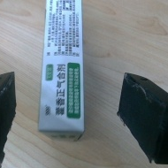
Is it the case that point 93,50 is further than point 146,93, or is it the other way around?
point 93,50

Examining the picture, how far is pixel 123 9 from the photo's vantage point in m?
0.262

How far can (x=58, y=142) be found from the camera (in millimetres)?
198

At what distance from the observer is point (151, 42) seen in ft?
0.815

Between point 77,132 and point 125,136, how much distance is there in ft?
0.348

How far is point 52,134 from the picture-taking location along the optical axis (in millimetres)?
125

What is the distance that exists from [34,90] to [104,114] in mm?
82

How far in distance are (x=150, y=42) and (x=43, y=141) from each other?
171 millimetres

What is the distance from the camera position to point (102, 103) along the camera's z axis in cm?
21.6

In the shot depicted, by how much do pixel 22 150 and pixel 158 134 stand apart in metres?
0.152

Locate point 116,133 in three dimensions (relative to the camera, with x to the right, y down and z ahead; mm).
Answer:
(32, 51, 208)

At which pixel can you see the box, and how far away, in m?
[63, 56], 0.127 m

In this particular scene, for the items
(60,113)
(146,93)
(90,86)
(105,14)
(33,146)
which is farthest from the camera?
(105,14)

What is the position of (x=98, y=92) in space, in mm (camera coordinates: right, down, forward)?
(15, 9, 220)

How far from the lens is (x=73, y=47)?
13.0 centimetres

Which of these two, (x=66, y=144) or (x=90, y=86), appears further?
(x=90, y=86)

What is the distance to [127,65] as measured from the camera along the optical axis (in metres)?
0.235

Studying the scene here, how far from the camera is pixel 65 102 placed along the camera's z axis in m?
0.118
